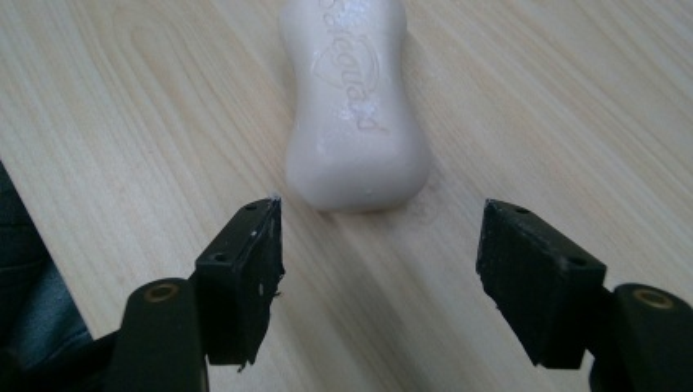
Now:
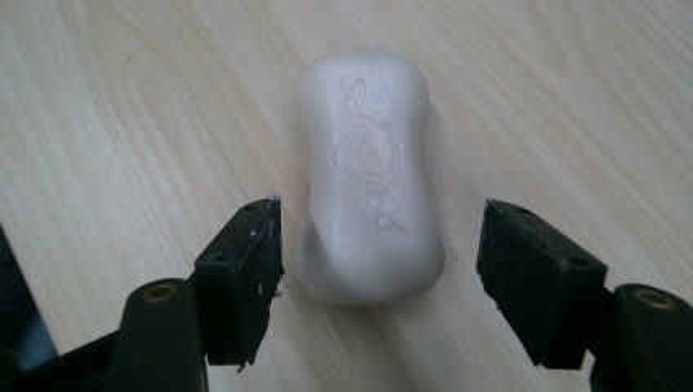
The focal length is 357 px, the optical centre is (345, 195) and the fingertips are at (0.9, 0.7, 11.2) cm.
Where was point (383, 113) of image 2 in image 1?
[361, 27]
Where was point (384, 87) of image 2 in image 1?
[361, 4]
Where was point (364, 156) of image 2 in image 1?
[344, 66]
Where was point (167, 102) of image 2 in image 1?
[157, 45]
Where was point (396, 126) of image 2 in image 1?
[374, 39]
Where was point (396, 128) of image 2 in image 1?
[374, 40]
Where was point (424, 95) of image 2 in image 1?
[400, 13]
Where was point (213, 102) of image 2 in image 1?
[201, 44]
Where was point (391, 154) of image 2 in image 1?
[370, 63]
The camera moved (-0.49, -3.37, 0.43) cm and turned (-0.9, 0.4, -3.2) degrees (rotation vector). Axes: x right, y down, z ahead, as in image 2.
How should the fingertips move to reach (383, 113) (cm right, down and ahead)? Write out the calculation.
Match in image 1: (361, 27)
Lens distortion: small
Without the rotation = (361, 27) rotated by (0.9, -0.4, 3.2) degrees = (368, 21)
Disparity in y = 21 - 113 = -92 px
Pixels from centre = 21 - 195 = -174 px
Depth = (focal length * move down - pixels from centre * move ahead) / disparity = (357 * (-3.37) - (-174) * 0.43) / (-92) = (-1203.09 - (-74.82)) / (-92) = -1128.27 / (-92) = 12.3 cm
Right of the camera = (x - centre x) * depth / focal length = (383 - 345) * 12.3 / 357 = 1.3 cm
Down from the camera = (y - centre y) * depth / focal length = (113 - 195) * 12.3 / 357 = -2.8 cm
From the fingertips = (right, down, depth) - fingertips = (1.3, -2.8, 12.3) - (0.9, 0.7, 11.2) = (0.4, -3.5, 1.1) cm
If I closed now, would that point be between the fingertips? no
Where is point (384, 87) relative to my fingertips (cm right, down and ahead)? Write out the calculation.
Match in image 1: (361, 4)
Lens distortion: small
Without the rotation = (361, 4) rotated by (0.9, -0.4, 3.2) degrees = (370, -2)
Disparity in y = -2 - 87 = -89 px
Pixels from centre = -2 - 195 = -197 px
Depth = (focal length * move down - pixels from centre * move ahead) / disparity = (357 * (-3.37) - (-197) * 0.43) / (-89) = (-1203.09 - (-84.71)) / (-89) = -1118.38 / (-89) = 12.6 cm
Right of the camera = (x - centre x) * depth / focal length = (384 - 345) * 12.6 / 357 = 1.4 cm
Down from the camera = (y - centre y) * depth / focal length = (87 - 195) * 12.6 / 357 = -3.8 cm
From the fingertips = (right, down, depth) - fingertips = (1.4, -3.8, 12.6) - (0.9, 0.7, 11.2) = (0.5, -4.5, 1.4) cm
If I closed now, would that point be between the fingertips? no
